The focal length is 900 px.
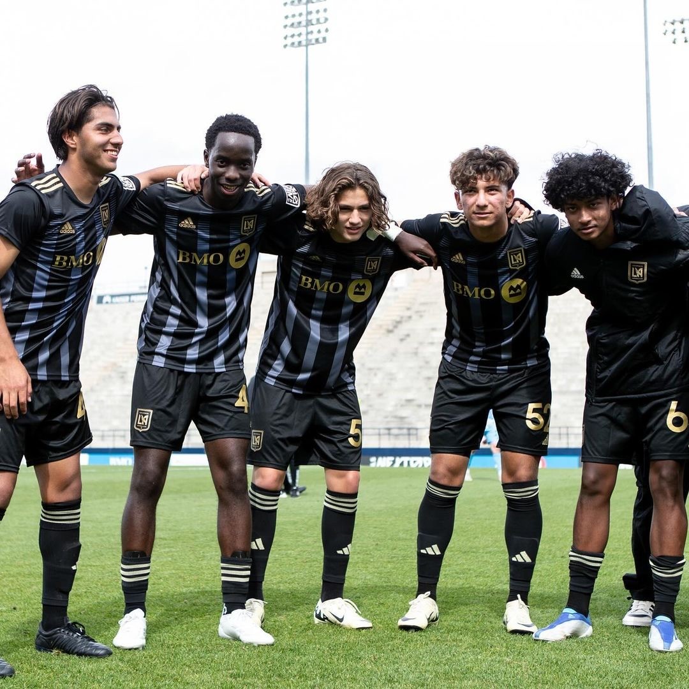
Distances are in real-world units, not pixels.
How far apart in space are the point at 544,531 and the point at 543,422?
15.0ft

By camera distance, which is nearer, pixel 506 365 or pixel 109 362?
pixel 506 365

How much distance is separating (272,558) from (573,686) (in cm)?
403

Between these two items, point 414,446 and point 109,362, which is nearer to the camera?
point 414,446

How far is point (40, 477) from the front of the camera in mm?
4004

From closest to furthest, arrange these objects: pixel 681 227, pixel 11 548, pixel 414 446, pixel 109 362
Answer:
pixel 681 227 → pixel 11 548 → pixel 414 446 → pixel 109 362

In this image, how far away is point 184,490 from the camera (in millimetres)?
15070

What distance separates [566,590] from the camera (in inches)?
218

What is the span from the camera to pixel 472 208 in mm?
4453

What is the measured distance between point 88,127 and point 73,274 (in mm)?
643

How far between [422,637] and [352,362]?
1532 millimetres

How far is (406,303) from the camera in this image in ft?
118

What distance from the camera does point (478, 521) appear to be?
32.2 feet

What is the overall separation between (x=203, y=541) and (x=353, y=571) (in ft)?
7.48

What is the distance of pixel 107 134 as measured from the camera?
3938 mm

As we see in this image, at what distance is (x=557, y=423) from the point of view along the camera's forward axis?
28.0 metres

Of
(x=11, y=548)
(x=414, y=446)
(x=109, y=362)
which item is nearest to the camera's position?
(x=11, y=548)

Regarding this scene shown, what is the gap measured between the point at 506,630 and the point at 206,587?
2.16 m

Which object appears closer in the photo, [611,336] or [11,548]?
[611,336]

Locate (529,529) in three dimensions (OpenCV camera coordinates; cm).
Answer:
(96, 96, 462)

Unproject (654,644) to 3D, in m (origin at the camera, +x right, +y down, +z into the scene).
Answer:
(1.36, 1.32, 3.93)

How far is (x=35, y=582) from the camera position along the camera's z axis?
5.95 metres

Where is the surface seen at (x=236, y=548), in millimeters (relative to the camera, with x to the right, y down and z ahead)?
(-519, 981, 4297)
